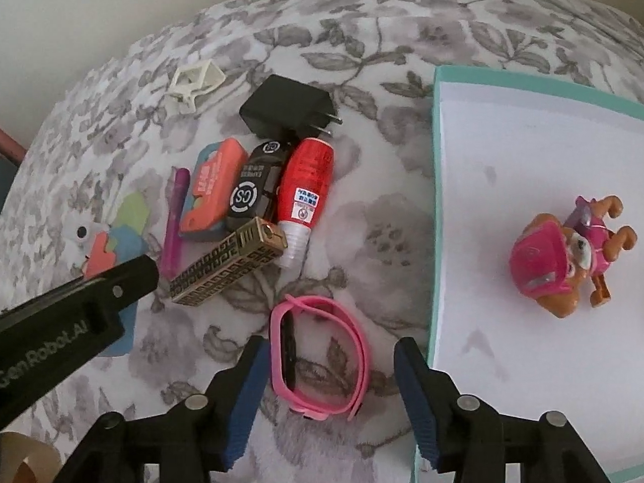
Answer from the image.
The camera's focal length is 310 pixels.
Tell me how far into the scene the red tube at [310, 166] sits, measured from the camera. 16.8 cm
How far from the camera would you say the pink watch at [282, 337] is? 15.8 cm
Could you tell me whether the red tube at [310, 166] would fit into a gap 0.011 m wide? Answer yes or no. No
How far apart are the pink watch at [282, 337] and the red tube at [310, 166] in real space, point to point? 9.4 cm
